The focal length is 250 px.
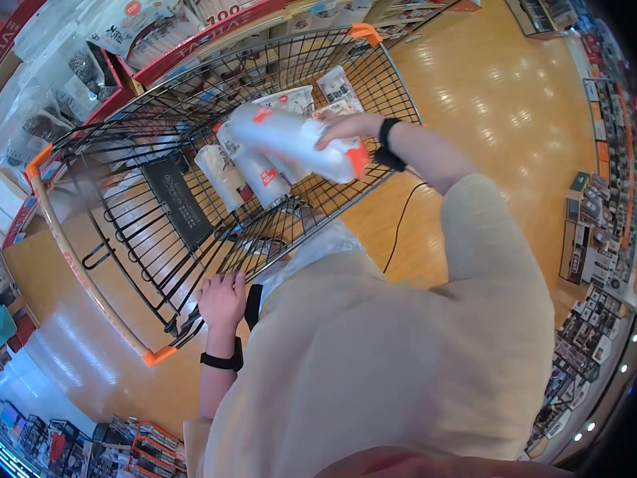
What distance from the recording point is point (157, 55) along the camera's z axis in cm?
33.0

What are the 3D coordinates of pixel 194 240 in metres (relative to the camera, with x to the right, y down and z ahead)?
(-0.338, 0.006, 0.608)

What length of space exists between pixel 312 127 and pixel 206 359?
21.02 inches

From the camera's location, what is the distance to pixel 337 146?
0.484 m

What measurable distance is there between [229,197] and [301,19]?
2.119 feet

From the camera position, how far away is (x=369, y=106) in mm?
736

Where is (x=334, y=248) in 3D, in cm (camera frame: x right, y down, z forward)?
(4.1, 2.5, 62.3)

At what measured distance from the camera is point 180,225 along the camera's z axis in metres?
0.575

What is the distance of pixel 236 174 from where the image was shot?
2.609 ft

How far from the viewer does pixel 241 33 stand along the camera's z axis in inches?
16.02

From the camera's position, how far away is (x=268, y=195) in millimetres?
843

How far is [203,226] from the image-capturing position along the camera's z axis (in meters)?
0.671

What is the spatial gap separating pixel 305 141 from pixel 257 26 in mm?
328

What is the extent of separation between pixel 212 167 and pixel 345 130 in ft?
1.647

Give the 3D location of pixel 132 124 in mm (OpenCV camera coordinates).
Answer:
(-603, -376, 565)

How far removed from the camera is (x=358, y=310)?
0.286m
